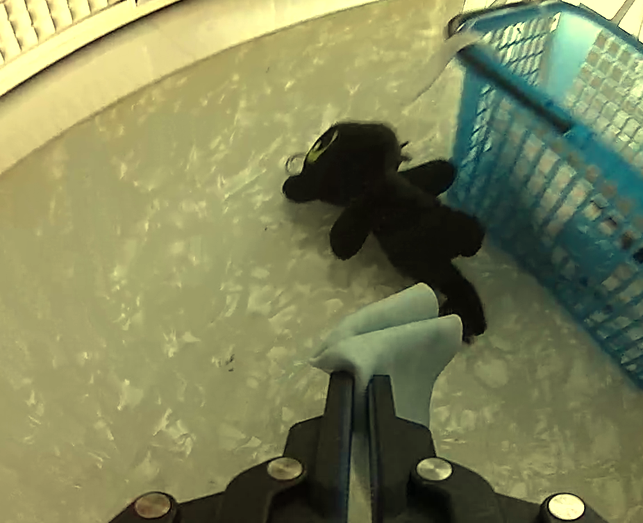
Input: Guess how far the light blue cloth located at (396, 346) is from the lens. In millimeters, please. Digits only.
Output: 126
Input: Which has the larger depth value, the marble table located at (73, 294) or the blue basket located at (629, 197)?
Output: marble table
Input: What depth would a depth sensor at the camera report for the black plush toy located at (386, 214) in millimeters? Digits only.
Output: 240
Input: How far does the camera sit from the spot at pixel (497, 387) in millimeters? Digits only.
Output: 223
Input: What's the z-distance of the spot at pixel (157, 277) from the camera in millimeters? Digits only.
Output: 268
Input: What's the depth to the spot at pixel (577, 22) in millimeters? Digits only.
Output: 239
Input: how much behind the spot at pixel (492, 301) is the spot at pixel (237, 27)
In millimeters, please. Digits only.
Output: 1001
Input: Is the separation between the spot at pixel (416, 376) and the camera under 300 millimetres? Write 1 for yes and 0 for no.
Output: 1
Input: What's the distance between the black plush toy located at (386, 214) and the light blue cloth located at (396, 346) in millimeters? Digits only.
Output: 127
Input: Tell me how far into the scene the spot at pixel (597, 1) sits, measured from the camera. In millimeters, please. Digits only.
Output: 1345
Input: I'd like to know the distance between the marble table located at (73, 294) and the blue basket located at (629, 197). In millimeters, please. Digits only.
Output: 329
